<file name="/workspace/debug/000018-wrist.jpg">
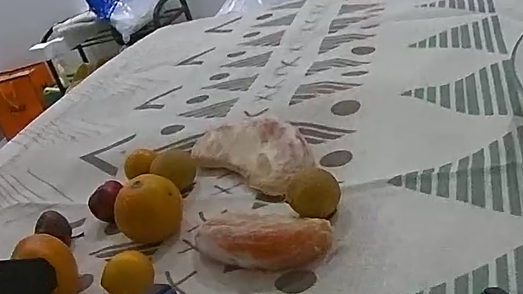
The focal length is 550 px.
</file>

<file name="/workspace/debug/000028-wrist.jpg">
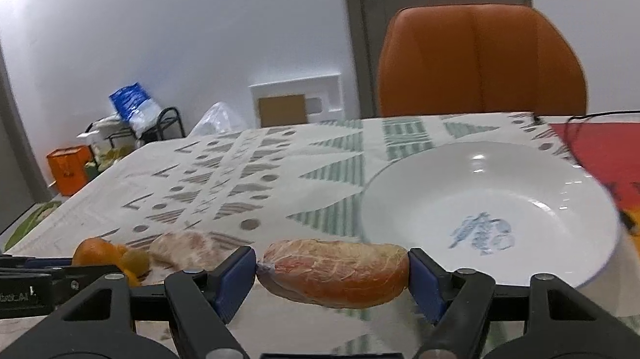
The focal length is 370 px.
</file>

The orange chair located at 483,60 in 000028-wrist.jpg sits 73.6 centimeters from the camera.
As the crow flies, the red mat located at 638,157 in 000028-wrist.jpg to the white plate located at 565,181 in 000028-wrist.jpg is 20.0 centimeters.
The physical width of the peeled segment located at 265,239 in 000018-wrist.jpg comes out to 2.8 centimeters.
